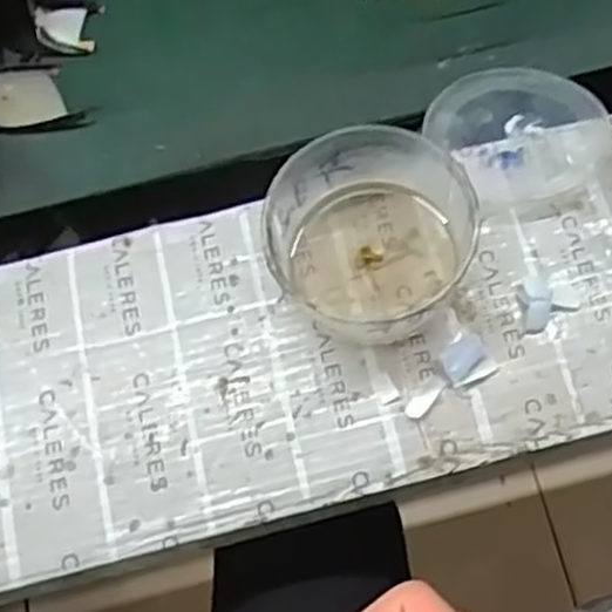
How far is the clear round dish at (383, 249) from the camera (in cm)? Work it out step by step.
Edges: (370, 124), (370, 345)
Actual size: about 12.9 cm
Size in the image = 345 - 124 = 221 px
Focal length: about 820 px
Depth = focal length * actual size / size in the image = 820 * 12.9 / 221 = 47.9 cm
